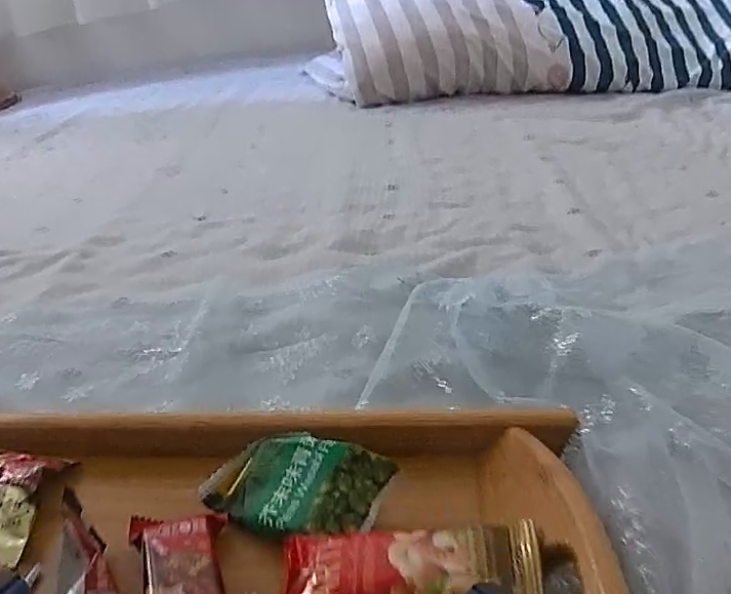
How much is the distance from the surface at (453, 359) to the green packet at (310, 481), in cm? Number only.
12.1

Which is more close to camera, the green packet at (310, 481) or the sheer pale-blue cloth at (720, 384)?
green packet

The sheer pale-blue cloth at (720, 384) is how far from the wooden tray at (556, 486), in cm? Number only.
10.8

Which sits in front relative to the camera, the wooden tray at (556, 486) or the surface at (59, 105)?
wooden tray at (556, 486)

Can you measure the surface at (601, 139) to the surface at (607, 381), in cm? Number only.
56.6

